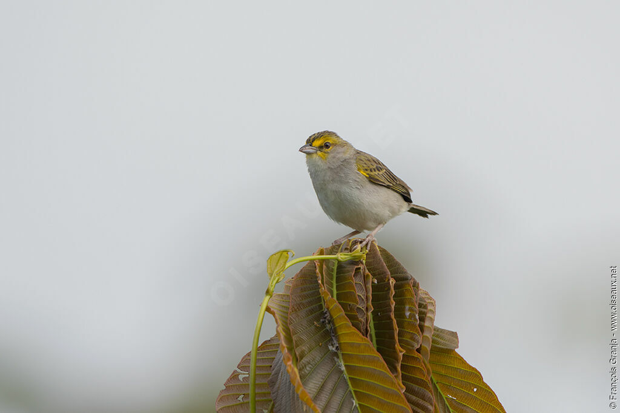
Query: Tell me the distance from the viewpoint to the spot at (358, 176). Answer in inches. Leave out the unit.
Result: 23.6
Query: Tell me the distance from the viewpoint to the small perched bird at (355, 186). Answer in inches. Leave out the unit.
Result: 23.3
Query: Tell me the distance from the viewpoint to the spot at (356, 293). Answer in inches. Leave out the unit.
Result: 16.2
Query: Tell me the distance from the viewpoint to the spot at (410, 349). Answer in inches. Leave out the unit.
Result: 16.2
